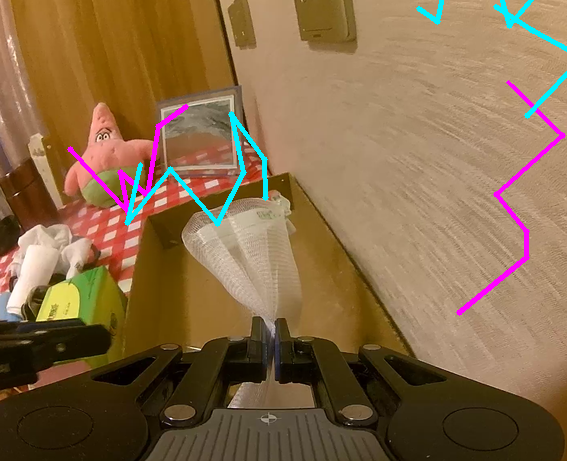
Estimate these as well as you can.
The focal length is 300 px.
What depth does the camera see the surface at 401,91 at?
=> 13.3 cm
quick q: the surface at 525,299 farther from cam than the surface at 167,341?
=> no
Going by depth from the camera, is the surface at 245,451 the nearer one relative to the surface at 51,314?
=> yes
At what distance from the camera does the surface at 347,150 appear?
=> 22.3 cm
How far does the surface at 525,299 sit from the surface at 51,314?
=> 37.7 cm
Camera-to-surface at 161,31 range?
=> 55.5 cm
